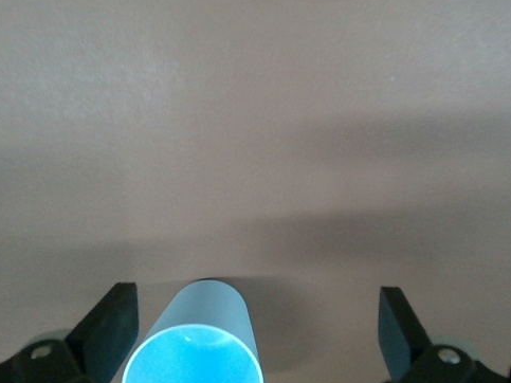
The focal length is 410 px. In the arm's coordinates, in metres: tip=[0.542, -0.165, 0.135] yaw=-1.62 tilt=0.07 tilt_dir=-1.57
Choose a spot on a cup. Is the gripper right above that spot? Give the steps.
Cup: at (198, 354)
Going straight down, the gripper lands at: (257, 223)
Offset right in the image: about -0.045 m
Offset up in the image: about -0.092 m
Image right, in the arm's axes = (cos(yaw), sin(yaw)) = (cos(-1.62), sin(-1.62)) = (-0.049, -0.999)
Image up, in the arm's axes = (-sin(yaw), cos(yaw)) = (0.999, -0.049)
Move = offset right * image right + offset up * image up = -0.045 * (-0.049, -0.999) + (-0.092) * (0.999, -0.049) = (-0.090, 0.049) m
Target = tip + move = (0.542, -0.165) + (-0.090, 0.049) = (0.452, -0.116) m
Length of the move = sqrt((-0.090)^2 + 0.049^2) = 0.102 m
Lined up (within 0.02 m)? 0.102 >= 0.02, so no
